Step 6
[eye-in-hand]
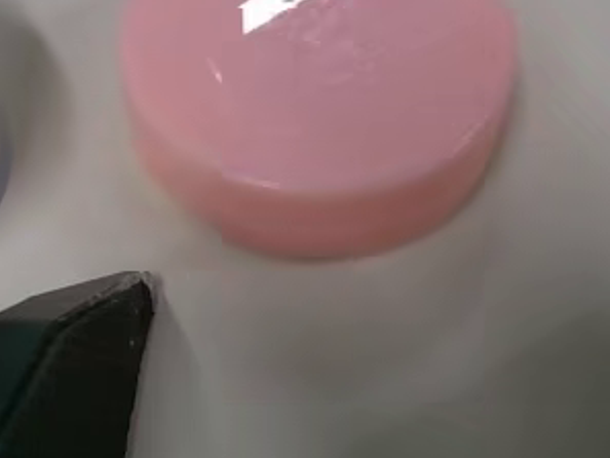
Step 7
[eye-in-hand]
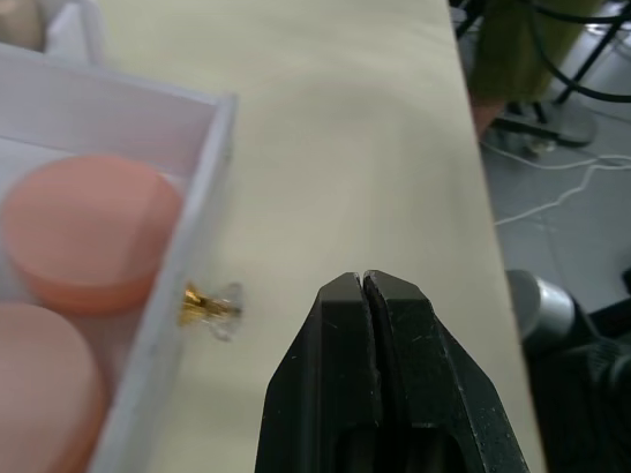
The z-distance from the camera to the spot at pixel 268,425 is six centimetres.
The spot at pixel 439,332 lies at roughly seven centimetres from the camera.
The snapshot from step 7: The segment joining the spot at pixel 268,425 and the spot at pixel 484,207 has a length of thirty centimetres.
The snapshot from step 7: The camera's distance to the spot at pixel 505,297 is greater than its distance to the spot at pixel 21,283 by eleven centimetres.
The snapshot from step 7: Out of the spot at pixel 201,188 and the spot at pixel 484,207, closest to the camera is the spot at pixel 201,188.
